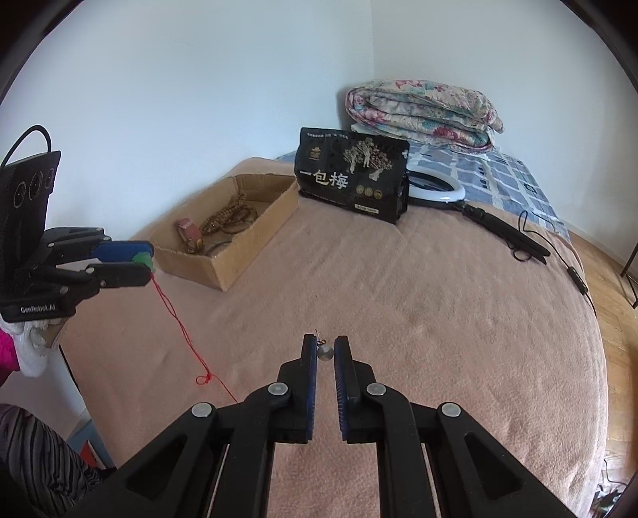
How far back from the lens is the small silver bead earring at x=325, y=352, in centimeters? The small silver bead earring at x=325, y=352 sits about 12.1 cm away.
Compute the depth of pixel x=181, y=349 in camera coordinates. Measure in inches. The depth is 10.1 in.
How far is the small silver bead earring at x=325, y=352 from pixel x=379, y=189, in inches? They're about 13.9 in apart.
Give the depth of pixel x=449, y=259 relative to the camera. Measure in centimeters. 34.7 cm from the camera.
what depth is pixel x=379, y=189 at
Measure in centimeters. Depth: 40.1 cm.
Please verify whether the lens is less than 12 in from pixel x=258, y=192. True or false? False.
